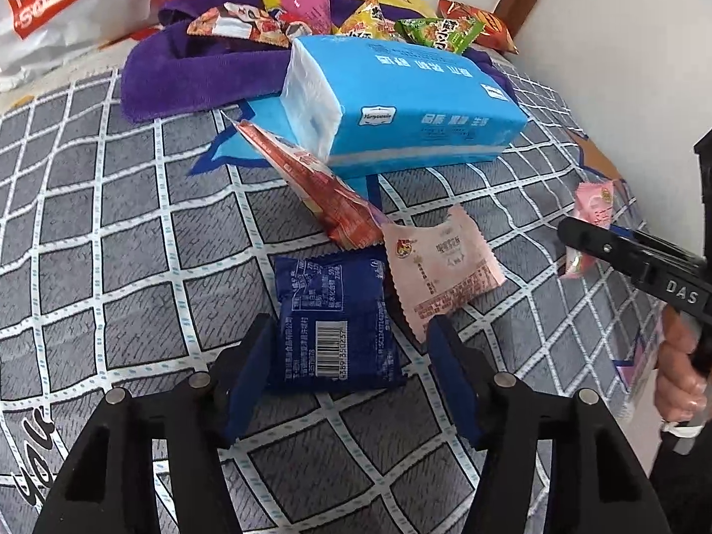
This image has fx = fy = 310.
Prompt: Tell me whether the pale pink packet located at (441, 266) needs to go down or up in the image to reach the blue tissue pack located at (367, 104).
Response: up

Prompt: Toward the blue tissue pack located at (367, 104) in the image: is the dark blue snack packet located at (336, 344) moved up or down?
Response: up

